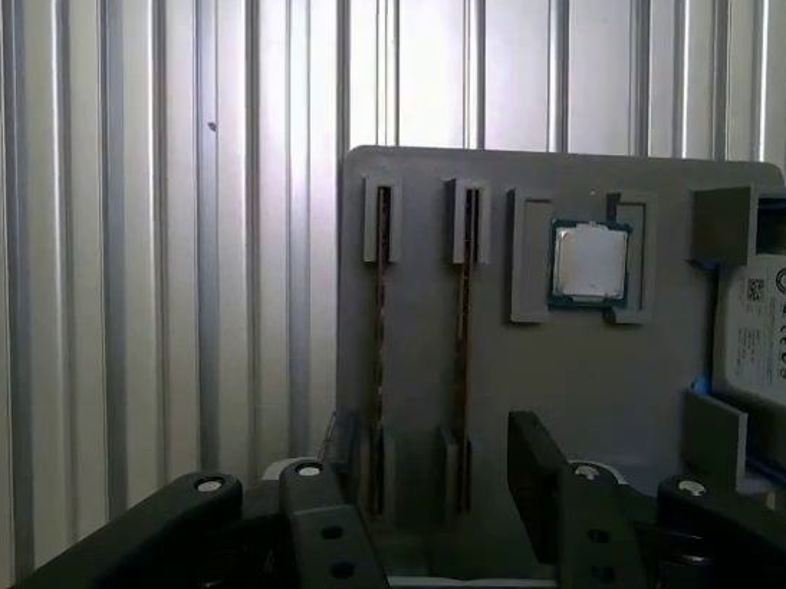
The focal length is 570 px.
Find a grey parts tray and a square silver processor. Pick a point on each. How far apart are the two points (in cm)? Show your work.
Grey parts tray: at (602, 377), depth ≈ 25.9 cm
Square silver processor: at (589, 250), depth ≈ 24.4 cm
Gap across the image ≈ 5.9 cm
Depth gap = 25.9 - 24.4 = 1.5 cm
Distance = √(gap across the image² + depth gap²) = √(5.9² + 1.5²) = 6.1 cm
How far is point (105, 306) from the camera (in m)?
0.25
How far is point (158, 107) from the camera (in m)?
0.25
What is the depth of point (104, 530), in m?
0.09
